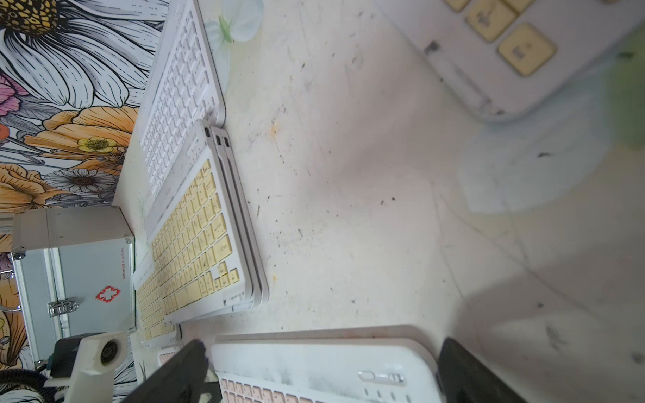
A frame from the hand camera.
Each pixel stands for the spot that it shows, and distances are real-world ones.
Point 513,304 and point 99,98 sit about 55.6 cm from each other.
From the viewpoint of this photo, point 87,174 is 53.9 cm away.
For point 99,98 versus point 261,152, closer to the camera is point 261,152.
The real-world distance between point 417,10 and point 255,389 is approximately 27.7 cm.
Point 40,40 has a depth from the camera of 29.4 cm.
Between point 87,174 and point 261,152, the distance is 60.4 cm.
In camera coordinates, point 417,10 has a depth of 10.3 cm.
